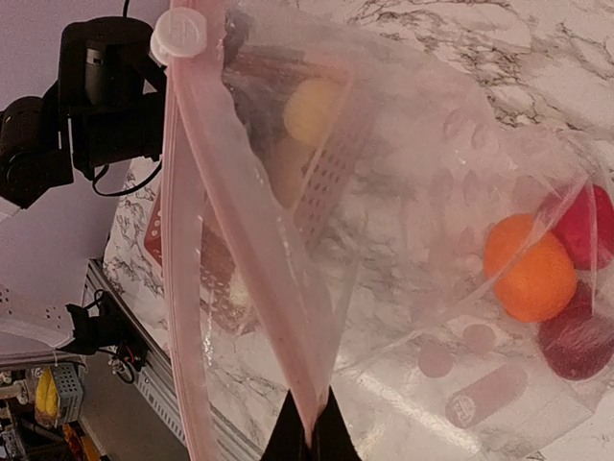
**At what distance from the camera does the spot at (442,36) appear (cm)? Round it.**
About 30 cm

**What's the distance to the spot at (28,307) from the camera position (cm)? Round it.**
About 37 cm

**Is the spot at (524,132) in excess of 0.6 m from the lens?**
No

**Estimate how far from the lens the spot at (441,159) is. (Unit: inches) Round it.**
About 12 in

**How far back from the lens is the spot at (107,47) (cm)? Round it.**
About 17 cm

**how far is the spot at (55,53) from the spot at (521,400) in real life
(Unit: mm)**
About 867 mm

